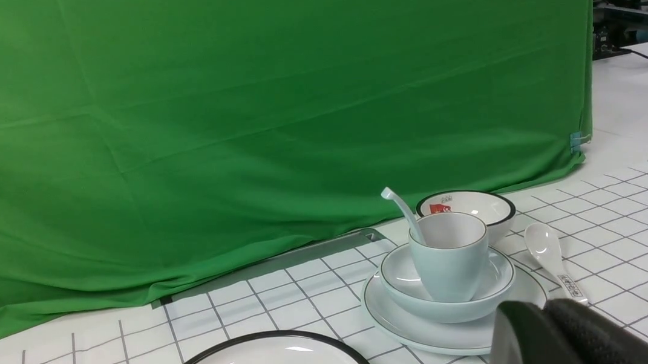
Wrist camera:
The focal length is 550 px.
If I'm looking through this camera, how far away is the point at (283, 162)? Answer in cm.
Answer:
approximately 66.9 cm
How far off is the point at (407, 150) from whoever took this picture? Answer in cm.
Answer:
approximately 73.9 cm
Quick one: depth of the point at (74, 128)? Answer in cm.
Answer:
approximately 57.1 cm
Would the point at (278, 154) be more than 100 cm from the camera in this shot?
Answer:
nope
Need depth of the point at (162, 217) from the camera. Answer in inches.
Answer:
approximately 24.7 in
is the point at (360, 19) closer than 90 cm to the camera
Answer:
yep
